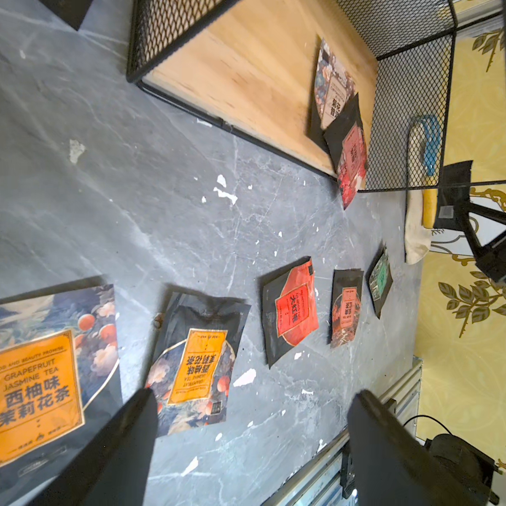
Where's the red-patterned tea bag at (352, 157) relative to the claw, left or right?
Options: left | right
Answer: right
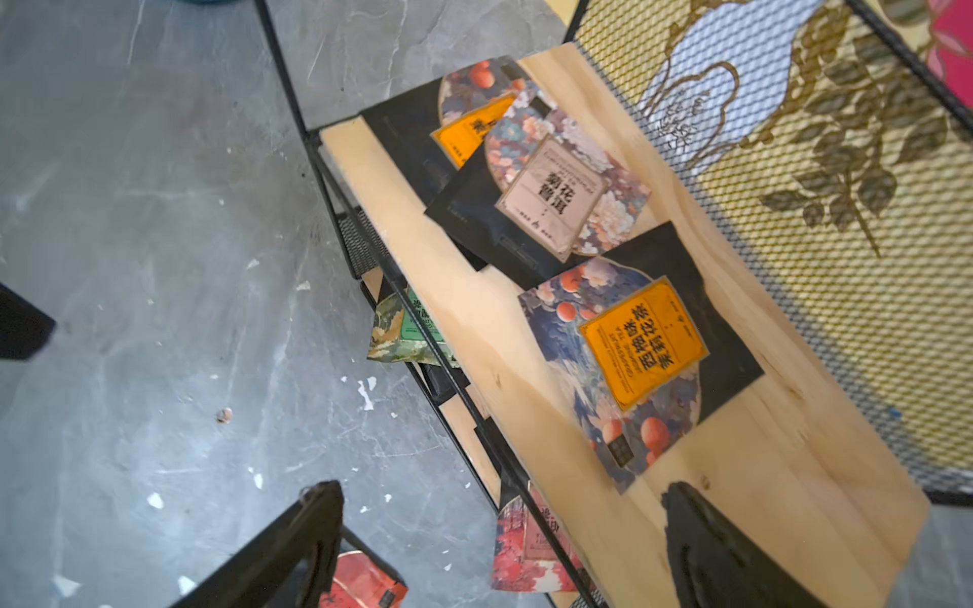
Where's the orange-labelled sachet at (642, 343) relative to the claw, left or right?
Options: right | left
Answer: right
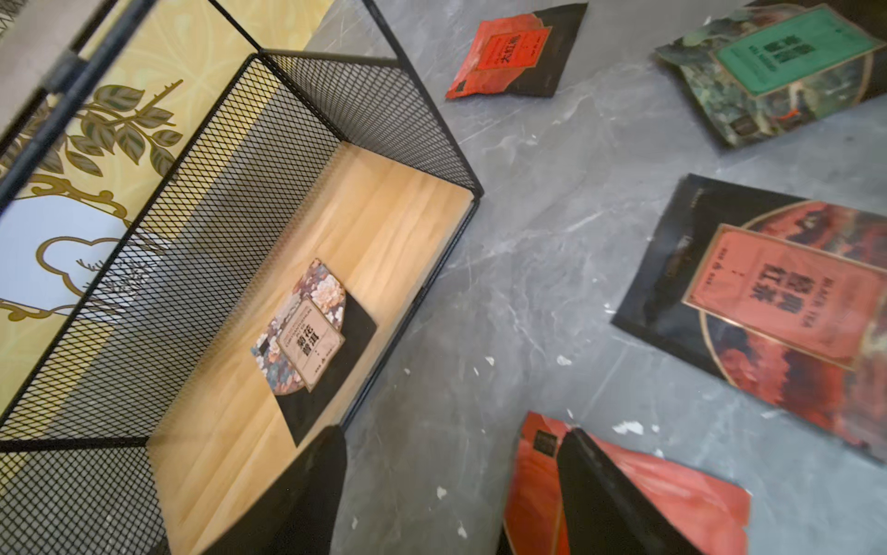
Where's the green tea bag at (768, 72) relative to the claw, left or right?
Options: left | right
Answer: right
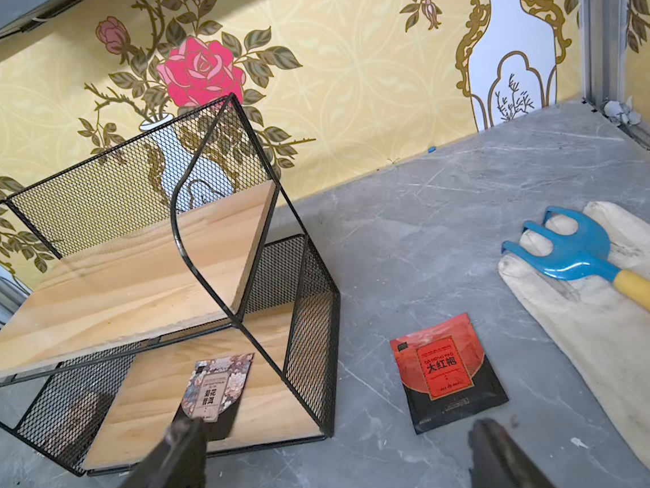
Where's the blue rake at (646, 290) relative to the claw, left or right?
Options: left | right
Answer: right
